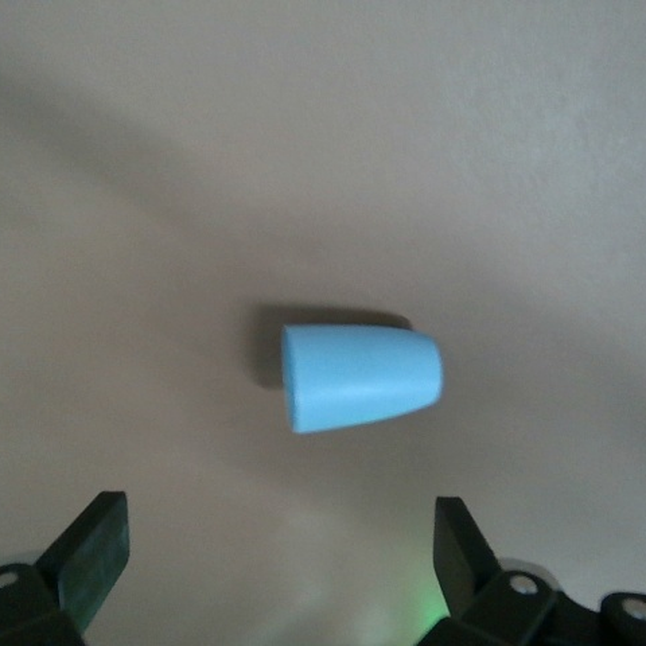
For the fingertips to meet the cup at x=361, y=377, what sideways, vertical and forward/back shift is required?
[a] 4 cm left / 1 cm up / 18 cm forward [b] 4 cm right / 1 cm up / 18 cm forward

[b]

